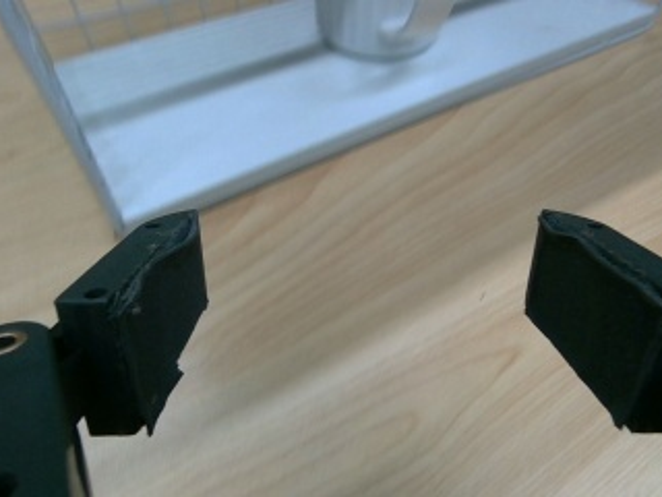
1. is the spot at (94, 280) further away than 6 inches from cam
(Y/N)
N
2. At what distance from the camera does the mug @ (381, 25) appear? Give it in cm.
25.9 centimetres
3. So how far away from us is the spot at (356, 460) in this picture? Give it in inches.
5.9 inches
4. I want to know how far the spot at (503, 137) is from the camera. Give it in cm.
25.5 centimetres
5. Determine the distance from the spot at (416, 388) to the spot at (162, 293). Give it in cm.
11.3 centimetres
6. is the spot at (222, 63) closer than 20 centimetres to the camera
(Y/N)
N
